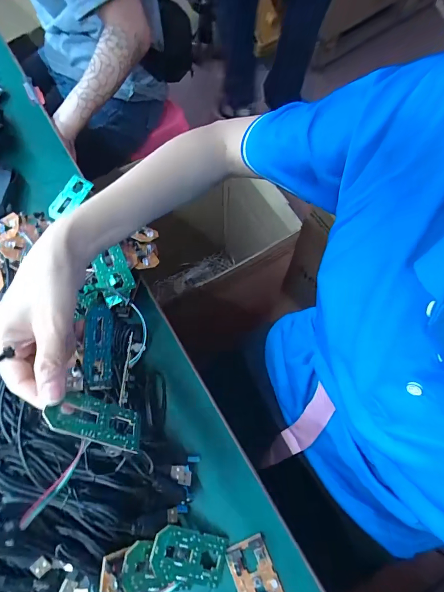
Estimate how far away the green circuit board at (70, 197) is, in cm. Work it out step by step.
Opposite edges: (85, 179), (53, 220)
True size ≈ 7.2 cm
Apparent size = √((85 − 53)² + (220 − 179)²) = 52 px
Focal length ≈ 340 px
Depth = focal length × true size / apparent size = 340 × 7.2 / 52 = 47.1 cm
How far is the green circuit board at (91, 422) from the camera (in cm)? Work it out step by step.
Opposite edges: (44, 409), (140, 436)
True size ≈ 7.1 cm
Apparent size = √((140 − 44)² + (436 − 409)²) = 100 px
Depth = focal length × true size / apparent size = 340 × 7.1 / 100 = 24.1 cm
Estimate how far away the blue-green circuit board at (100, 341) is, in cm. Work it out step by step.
Opposite edges: (99, 302), (97, 390)
True size ≈ 7.8 cm
Apparent size = √((99 − 97)² + (390 − 302)²) = 88 px
Depth = focal length × true size / apparent size = 340 × 7.8 / 88 = 30.1 cm
